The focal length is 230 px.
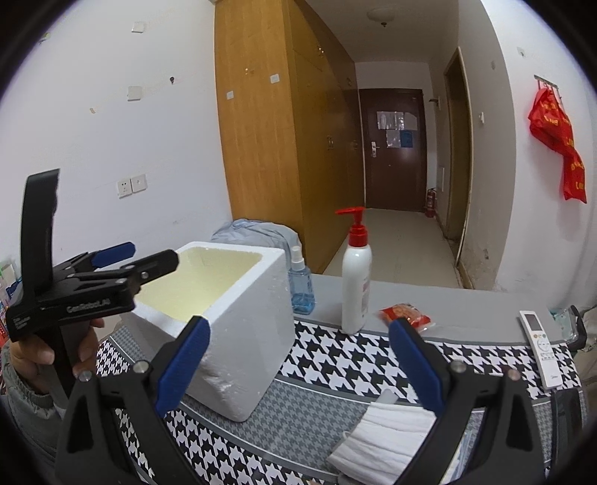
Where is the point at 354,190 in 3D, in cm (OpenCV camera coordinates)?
(72.9, -83.6, 287.5)

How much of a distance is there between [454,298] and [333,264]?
1715 mm

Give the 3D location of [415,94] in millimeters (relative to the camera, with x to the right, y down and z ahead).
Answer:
(1791, -2453, 2550)

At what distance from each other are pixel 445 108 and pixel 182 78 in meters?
2.714

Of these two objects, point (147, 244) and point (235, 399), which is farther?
point (147, 244)

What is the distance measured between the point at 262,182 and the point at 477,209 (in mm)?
1623

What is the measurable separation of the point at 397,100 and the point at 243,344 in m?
3.860

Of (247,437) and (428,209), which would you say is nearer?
(247,437)

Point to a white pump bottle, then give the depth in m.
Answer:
(356, 283), 0.310 m

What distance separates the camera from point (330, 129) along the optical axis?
5.941ft

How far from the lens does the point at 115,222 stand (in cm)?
86.1

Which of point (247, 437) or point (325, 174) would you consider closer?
point (247, 437)

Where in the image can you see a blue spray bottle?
[300,283]

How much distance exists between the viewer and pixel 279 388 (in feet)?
0.890

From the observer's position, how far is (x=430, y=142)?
2.797 m

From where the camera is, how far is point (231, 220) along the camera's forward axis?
5.547 ft

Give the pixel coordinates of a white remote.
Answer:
(541, 347)

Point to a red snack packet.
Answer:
(407, 315)

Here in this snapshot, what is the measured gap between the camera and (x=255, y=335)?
23.2 centimetres

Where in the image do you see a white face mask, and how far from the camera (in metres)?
[384,437], 0.142 metres

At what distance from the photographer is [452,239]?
7.565 feet

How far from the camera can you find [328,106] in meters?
1.729
